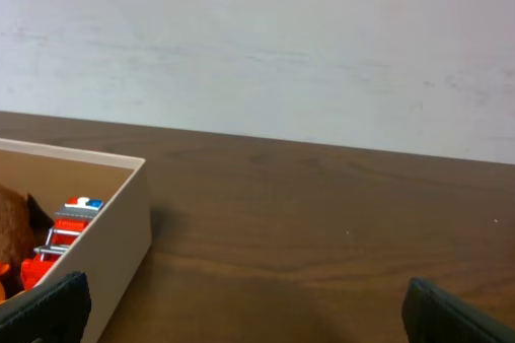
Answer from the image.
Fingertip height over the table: 16.8 centimetres
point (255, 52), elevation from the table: 14.9 centimetres
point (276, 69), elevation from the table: 12.5 centimetres
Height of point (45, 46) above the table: 12.3 centimetres
